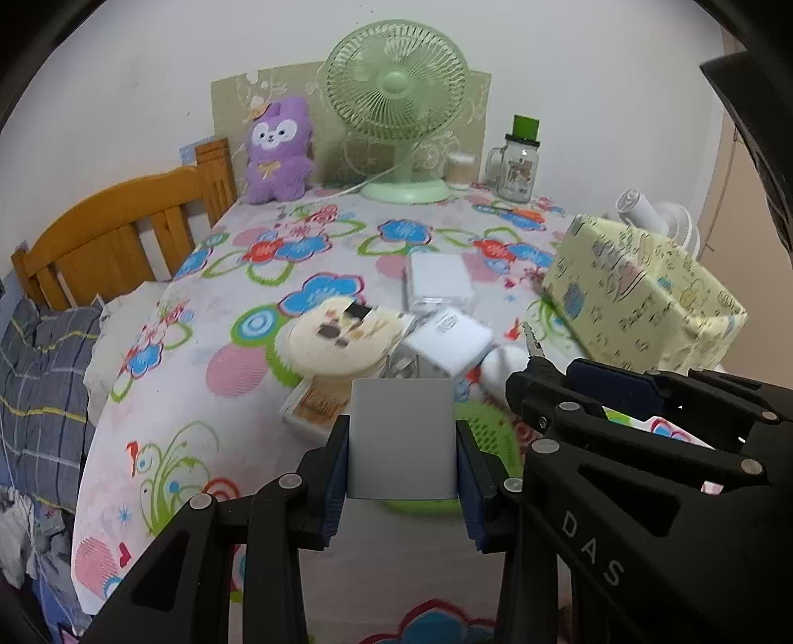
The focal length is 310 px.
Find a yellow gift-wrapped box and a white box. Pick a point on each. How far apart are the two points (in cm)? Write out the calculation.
Yellow gift-wrapped box: at (640, 305), depth ≈ 16.8 cm
White box: at (439, 280), depth ≈ 25.8 cm
Difference in the image plane ≈ 14.1 cm
Depth difference = 25.8 - 16.8 = 9.0 cm
Total distance = sqrt(difference in the image plane^2 + depth difference^2) = sqrt(14.1^2 + 9.0^2) = 16.7 cm
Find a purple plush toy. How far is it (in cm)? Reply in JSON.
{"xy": [279, 164], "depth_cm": 44.7}
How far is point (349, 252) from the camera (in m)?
0.35
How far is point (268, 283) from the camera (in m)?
0.30
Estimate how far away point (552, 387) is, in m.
0.10
